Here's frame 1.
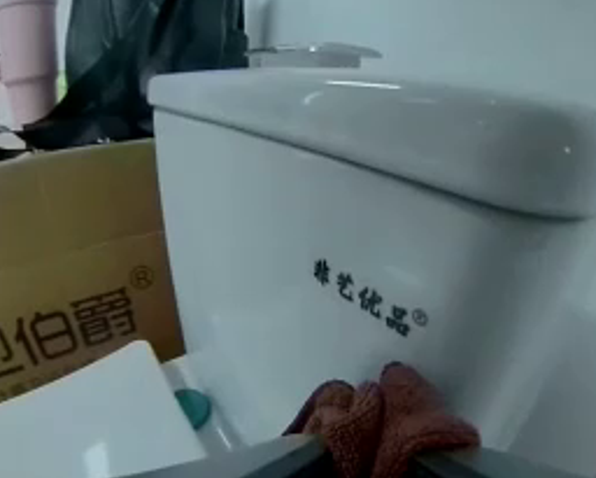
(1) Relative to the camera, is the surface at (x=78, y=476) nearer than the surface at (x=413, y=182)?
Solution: no
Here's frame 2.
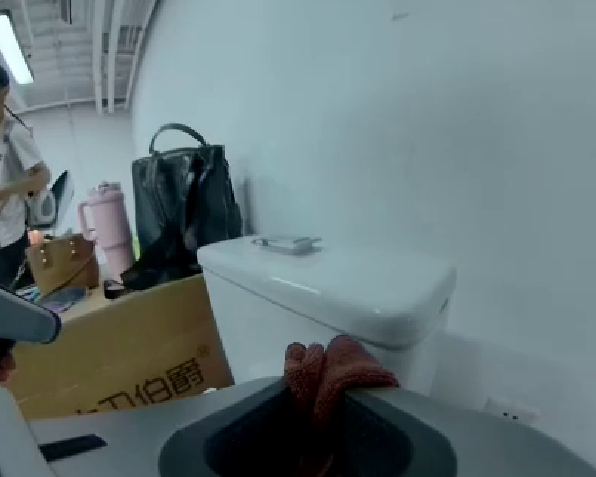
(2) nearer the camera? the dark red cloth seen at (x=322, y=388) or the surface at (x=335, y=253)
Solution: the dark red cloth seen at (x=322, y=388)
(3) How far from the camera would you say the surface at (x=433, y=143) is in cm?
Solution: 25.4 cm
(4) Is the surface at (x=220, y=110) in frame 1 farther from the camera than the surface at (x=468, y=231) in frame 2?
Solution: no
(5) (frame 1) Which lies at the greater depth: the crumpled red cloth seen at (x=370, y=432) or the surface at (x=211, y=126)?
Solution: the surface at (x=211, y=126)
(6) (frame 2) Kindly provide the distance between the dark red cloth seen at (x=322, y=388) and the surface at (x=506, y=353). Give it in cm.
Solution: 32.3 cm
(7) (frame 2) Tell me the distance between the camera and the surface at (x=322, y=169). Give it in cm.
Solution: 40.5 cm
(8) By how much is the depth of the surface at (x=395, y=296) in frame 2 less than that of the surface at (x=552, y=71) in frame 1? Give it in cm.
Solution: 7.2 cm
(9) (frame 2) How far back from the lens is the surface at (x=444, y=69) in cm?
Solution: 21.9 cm
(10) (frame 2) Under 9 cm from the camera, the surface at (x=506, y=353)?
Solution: no
